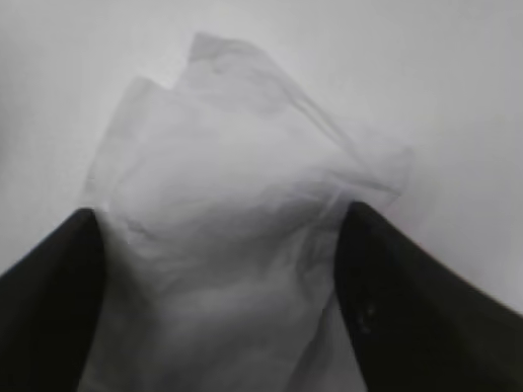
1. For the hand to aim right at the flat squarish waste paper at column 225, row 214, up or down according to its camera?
up
